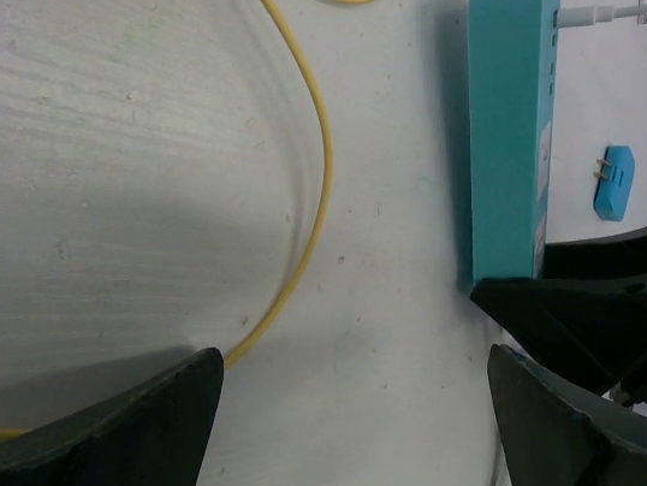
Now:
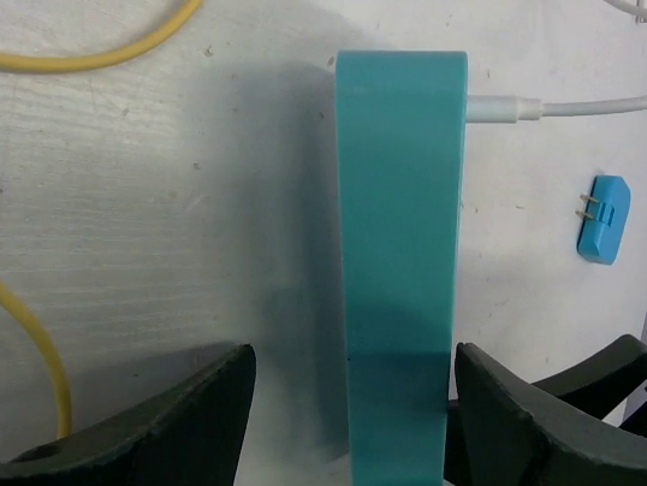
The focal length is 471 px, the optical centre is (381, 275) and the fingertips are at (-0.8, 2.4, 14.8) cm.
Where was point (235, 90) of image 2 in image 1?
[410, 31]
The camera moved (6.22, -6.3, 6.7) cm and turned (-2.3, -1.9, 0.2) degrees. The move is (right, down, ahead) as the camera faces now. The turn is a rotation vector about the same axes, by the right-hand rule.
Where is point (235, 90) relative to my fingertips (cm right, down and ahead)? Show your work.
Same point in image 1: (410, 31)
Lens distortion: small
With the camera's turn undone = (410, 31) rotated by (2.3, 1.9, -0.2) degrees = (426, 6)
Shift in x = 426 - 235 = 191 px
Pixels from centre = 426 - 381 = 45 px
Depth = (focal length × move right - pixels from centre × move ahead) / shift = (471 × 6.22 - 45 × 6.7) / 191 = (2929.62 - 301.5) / 191 = 2628.12 / 191 = 13.8 cm
Right of the camera = (x - centre x) × depth / focal length = (235 - 381) × 13.8 / 471 = -4.3 cm
Down from the camera = (y - centre y) × depth / focal length = (90 - 275) × 13.8 / 471 = -5.4 cm
From the fingertips = (right, down, depth) - fingertips = (-4.3, -5.4, 13.8) - (-0.8, 2.4, 14.8) = (-3.5, -7.8, -1.0) cm
Would the fingertips close on that exact spot? no
